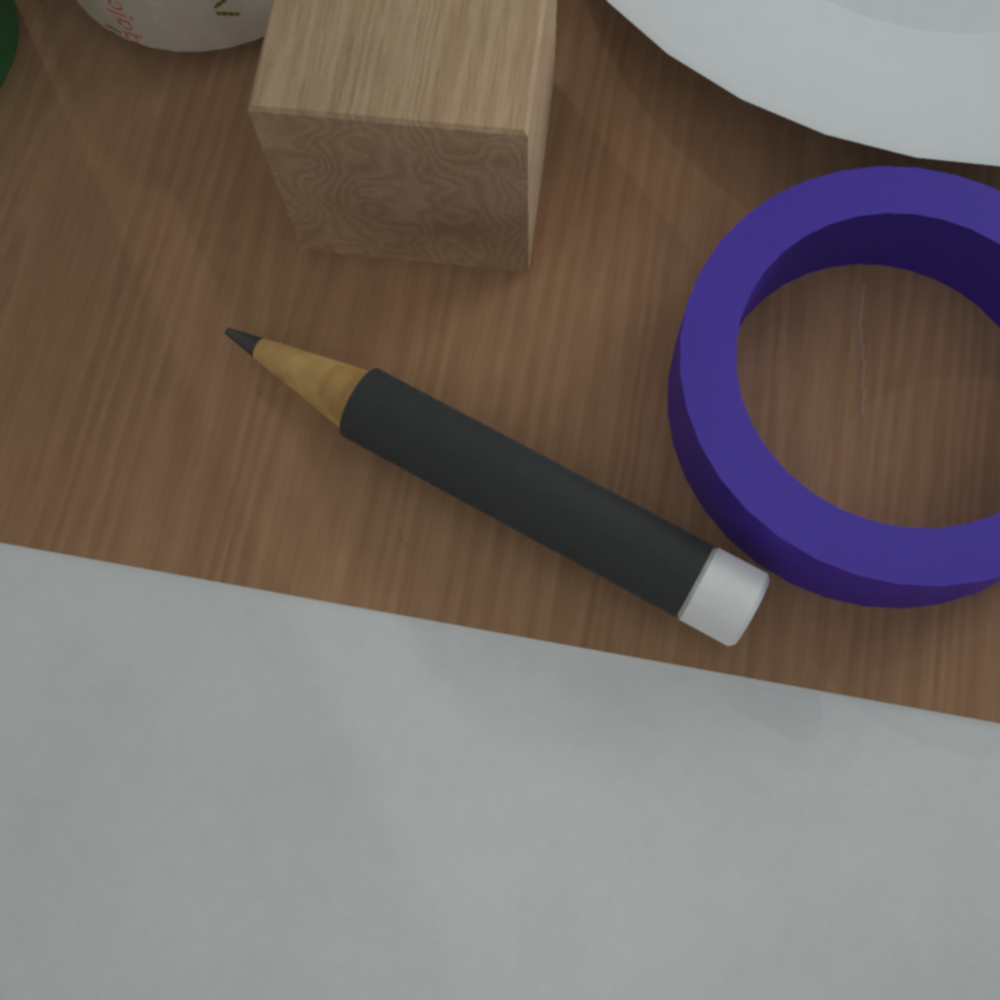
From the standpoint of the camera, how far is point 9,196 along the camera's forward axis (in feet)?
0.949

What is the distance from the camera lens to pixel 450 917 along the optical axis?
0.770 ft

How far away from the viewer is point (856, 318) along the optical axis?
0.893 feet

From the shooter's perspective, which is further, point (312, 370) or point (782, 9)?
point (782, 9)

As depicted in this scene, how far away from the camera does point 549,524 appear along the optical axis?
0.242 m

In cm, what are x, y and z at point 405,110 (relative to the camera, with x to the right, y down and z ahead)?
(-1.9, -8.0, 22.5)

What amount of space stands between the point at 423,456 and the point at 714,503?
6.7cm

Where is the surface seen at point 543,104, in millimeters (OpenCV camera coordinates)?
(10, -95, 261)

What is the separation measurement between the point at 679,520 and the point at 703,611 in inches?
1.16

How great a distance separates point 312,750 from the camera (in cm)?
24.6

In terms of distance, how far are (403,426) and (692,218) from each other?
97mm

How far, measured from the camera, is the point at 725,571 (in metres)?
0.236

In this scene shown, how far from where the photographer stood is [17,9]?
0.307 meters

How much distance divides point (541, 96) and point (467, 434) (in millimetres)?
80

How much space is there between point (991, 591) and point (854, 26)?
15.3 centimetres

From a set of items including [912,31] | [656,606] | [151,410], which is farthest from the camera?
[912,31]

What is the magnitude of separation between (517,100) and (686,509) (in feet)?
0.328

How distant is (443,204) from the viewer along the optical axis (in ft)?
0.826

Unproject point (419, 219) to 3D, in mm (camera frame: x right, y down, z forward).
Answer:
(-19, -67, 259)

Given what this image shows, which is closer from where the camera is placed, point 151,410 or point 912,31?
point 151,410

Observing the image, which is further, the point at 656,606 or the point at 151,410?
the point at 151,410

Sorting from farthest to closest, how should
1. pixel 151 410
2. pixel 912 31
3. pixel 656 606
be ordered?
pixel 912 31 > pixel 151 410 > pixel 656 606

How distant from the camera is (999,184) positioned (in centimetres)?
28.2
